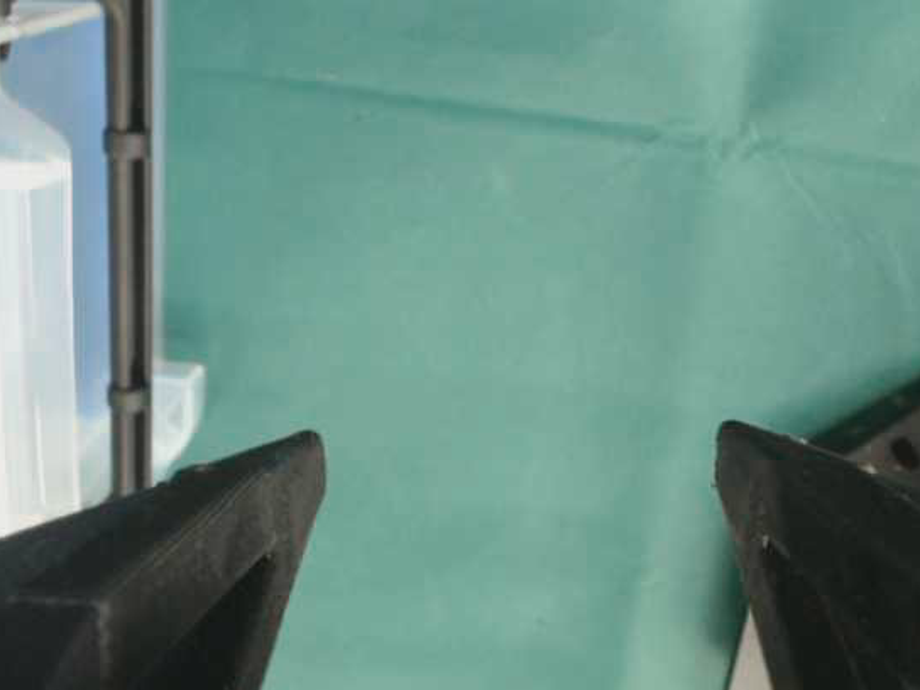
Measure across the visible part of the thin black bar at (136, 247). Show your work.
Physical size ≈ 1.0 cm
Edge pixels: (109, 247), (153, 247)
Size in pixels = 153 - 109 = 44 px
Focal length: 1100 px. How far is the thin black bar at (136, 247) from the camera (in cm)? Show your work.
Distance from the camera = focal length · physical size / size in pixels = 1100 · 1.0 / 44 = 25.0 cm
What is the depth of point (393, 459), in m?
0.378
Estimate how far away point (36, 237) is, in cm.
18.7
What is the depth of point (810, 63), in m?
0.325
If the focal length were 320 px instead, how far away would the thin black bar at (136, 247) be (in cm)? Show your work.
Distance from the camera = focal length · physical size / size in pixels = 320 · 1.0 / 44 = 7.3 cm
